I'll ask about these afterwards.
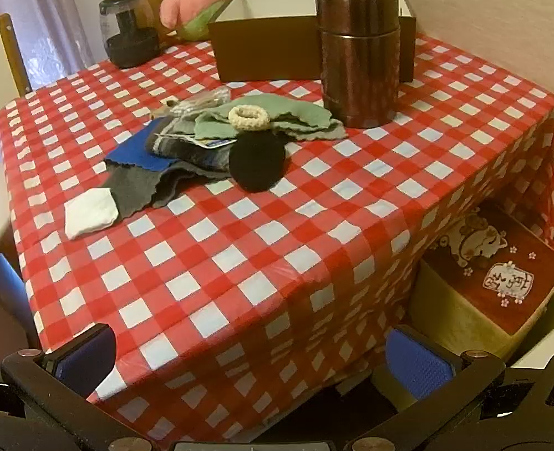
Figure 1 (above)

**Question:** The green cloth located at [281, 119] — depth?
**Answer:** 54.0 cm.

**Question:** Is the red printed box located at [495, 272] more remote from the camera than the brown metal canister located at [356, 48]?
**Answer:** Yes.

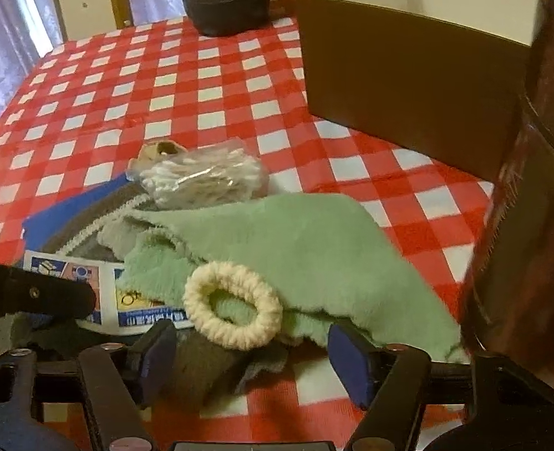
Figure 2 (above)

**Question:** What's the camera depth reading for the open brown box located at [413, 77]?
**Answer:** 27.7 cm.

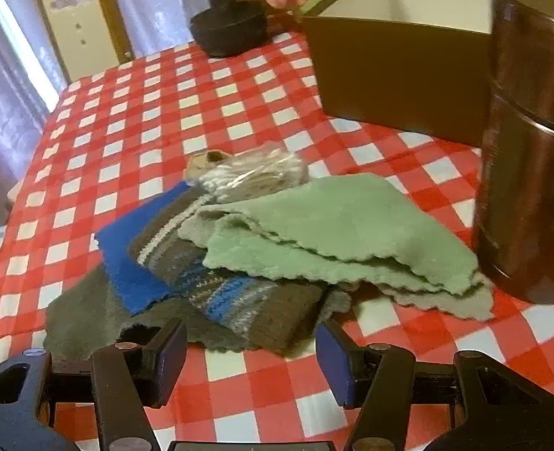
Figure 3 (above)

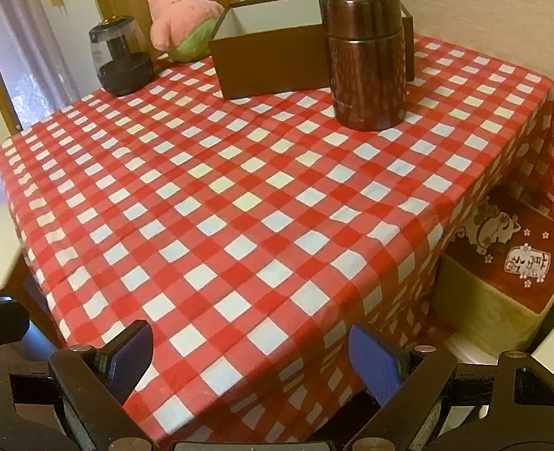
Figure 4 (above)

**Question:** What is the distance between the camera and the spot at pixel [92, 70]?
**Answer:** 120.9 cm.

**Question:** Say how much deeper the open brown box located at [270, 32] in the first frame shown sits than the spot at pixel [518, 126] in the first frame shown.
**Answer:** 8.4 cm.

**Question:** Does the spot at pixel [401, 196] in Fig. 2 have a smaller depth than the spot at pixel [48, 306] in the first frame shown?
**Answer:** Yes.

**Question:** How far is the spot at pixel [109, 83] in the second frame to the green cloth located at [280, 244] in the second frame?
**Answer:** 38.9 cm.

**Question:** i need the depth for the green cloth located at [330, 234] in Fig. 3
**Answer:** 28.1 cm.

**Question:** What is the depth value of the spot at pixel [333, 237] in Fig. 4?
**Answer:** 43.9 cm.

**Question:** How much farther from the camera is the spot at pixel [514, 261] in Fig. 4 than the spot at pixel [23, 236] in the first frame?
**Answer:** 17.7 cm.

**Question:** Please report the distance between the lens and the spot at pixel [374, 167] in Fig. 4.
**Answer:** 51.5 cm.

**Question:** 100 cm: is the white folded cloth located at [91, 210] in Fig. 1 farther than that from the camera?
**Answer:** No.

